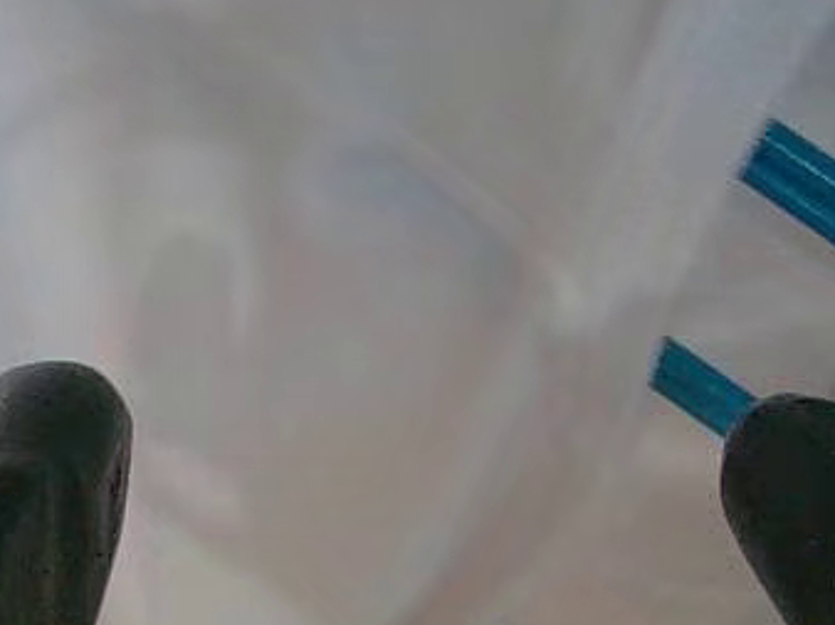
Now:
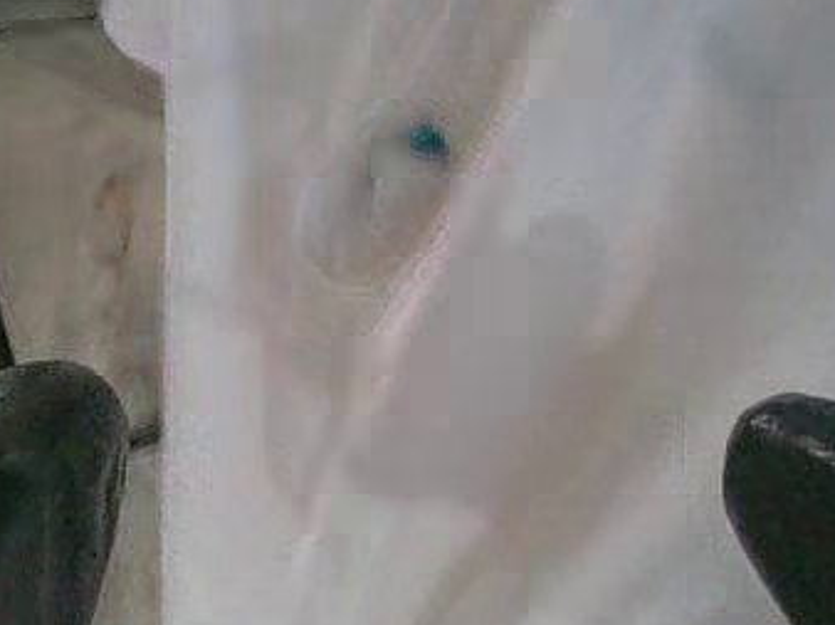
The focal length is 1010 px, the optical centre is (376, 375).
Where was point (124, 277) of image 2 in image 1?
hidden
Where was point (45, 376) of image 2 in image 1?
on the gripper
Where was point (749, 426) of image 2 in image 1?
on the gripper
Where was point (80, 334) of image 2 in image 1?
hidden
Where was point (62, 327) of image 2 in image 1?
hidden
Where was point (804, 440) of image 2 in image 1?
on the gripper
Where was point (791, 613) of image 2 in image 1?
on the gripper
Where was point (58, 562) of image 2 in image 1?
on the gripper
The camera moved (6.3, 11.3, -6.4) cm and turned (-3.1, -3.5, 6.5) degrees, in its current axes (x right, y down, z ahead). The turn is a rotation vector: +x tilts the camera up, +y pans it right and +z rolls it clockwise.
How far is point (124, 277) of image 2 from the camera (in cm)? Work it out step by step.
Same point in image 1: hidden, so can't triangulate
Depth ≈ 102.0 cm
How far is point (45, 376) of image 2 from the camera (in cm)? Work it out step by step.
Same point in image 1: it moves with the camera, so can't triangulate
Depth ≈ 9.2 cm
